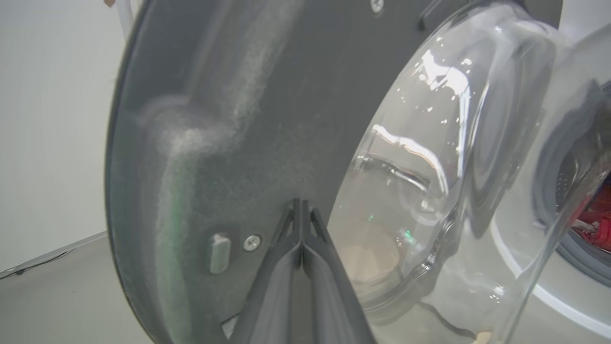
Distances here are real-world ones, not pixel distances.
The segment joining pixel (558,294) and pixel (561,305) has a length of 2.0cm.
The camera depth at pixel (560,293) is 35.1cm.
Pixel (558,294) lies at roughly 35.3cm from the camera.
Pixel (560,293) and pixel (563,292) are 0.5cm apart.
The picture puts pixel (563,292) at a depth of 34.8cm.
